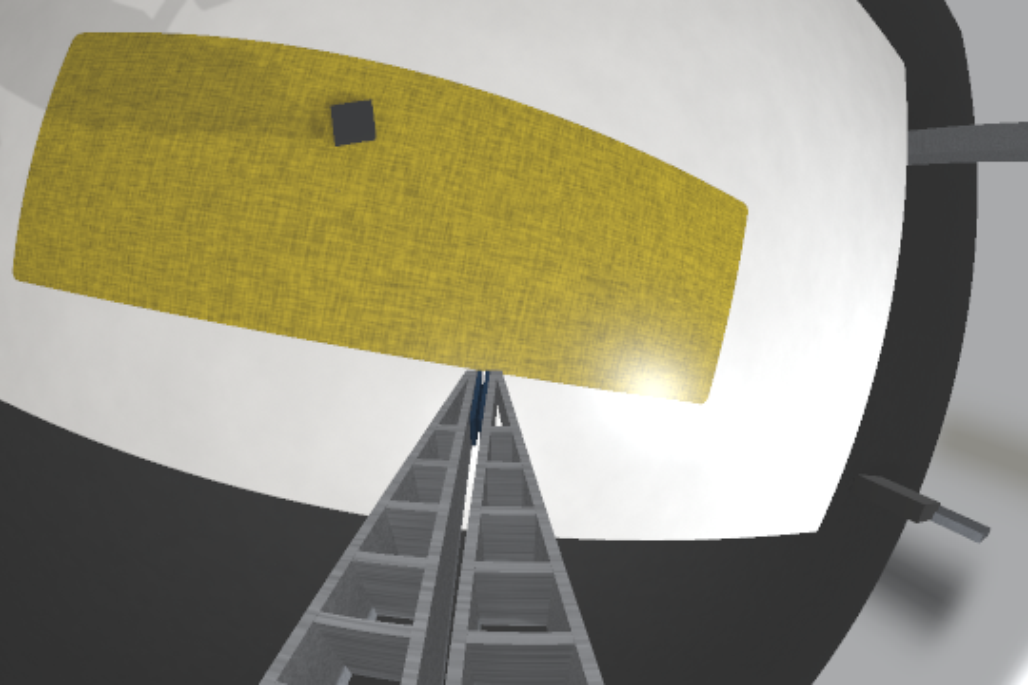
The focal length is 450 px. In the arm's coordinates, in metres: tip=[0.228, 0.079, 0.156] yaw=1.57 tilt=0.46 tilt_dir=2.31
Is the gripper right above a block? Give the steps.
Block: pixel (353, 122)
Spot straight below the gripper: (407, 307)
Offset right in the image: about -0.041 m
Offset up in the image: about 0.134 m
Image right, in the arm's axes = (cos(yaw), sin(yaw)) = (cos(1.57), sin(1.57)) = (0.001, 1.000)
Image up, in the arm's axes = (-sin(yaw), cos(yaw)) = (-1.000, 0.001)
Move = offset right * image right + offset up * image up = -0.041 * (0.001, 1.000) + 0.134 * (-1.000, 0.001) = (-0.134, -0.041) m
Goal = tip + move = (0.228, 0.079) + (-0.134, -0.041) = (0.094, 0.038) m
Length of the move = sqrt((-0.134)^2 + (-0.041)^2) = 0.140 m
Lined up (within 0.02 m)? 0.140 >= 0.02, so no
